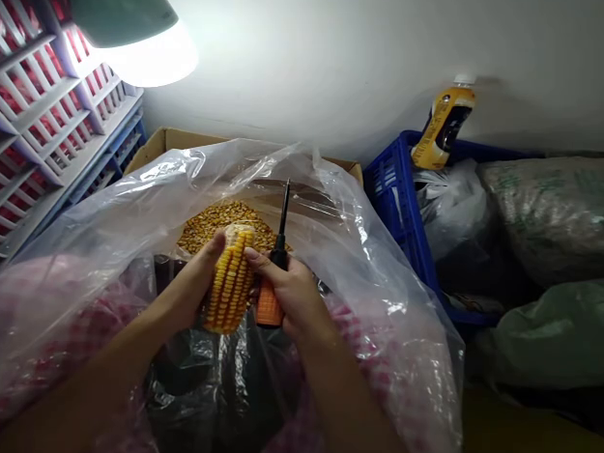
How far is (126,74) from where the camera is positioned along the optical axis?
299 millimetres

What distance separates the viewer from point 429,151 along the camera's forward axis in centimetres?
55.6

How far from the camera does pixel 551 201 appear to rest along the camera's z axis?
1.694ft

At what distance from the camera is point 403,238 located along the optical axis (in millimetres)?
535

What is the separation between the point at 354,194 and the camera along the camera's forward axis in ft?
1.40

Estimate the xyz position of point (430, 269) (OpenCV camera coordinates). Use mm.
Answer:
(177, 75, 467)

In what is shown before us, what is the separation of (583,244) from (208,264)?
52.3 centimetres

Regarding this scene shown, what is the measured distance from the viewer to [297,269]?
33.9 centimetres

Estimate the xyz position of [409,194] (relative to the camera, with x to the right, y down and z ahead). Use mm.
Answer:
(183, -75, 530)

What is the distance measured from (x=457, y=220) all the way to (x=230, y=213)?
1.553ft

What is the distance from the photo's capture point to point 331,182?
0.46 meters

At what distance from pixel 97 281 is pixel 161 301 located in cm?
5.8

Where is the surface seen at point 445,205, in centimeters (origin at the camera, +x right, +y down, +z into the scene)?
(25.1, -5.3, 55.9)

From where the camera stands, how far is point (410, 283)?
0.35 meters

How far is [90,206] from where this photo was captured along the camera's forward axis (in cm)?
25.3
